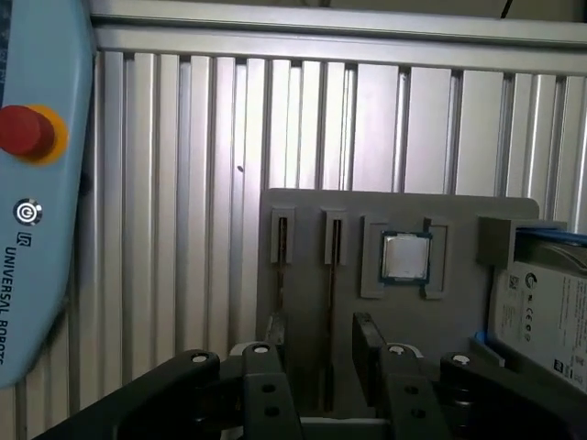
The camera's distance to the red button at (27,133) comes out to 206 millimetres.
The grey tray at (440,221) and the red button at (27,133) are 265 millimetres apart.
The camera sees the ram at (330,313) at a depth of 264 millimetres.
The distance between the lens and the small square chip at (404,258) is 253 millimetres.
